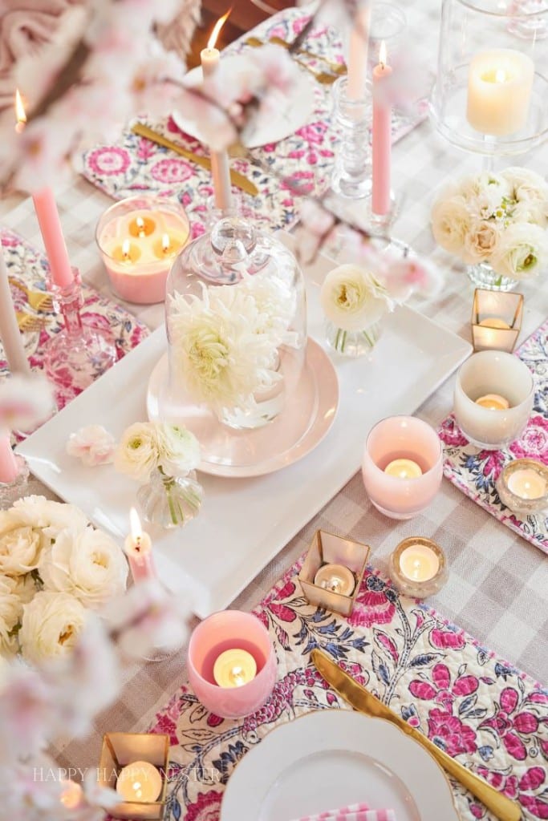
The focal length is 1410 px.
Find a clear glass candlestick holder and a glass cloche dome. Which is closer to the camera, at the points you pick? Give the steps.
Clear glass candlestick holder: at (76, 342), depth ≈ 148.4 cm
Glass cloche dome: at (235, 341), depth ≈ 127.9 cm
Comparison: 127.9 < 148.4
Closer to the camera: glass cloche dome
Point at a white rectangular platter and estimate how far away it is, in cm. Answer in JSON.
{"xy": [254, 500], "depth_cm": 136.2}
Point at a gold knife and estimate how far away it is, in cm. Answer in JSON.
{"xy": [194, 157], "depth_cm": 166.1}
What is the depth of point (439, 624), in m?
1.270
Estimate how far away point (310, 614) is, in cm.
128.4
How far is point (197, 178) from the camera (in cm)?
165.1
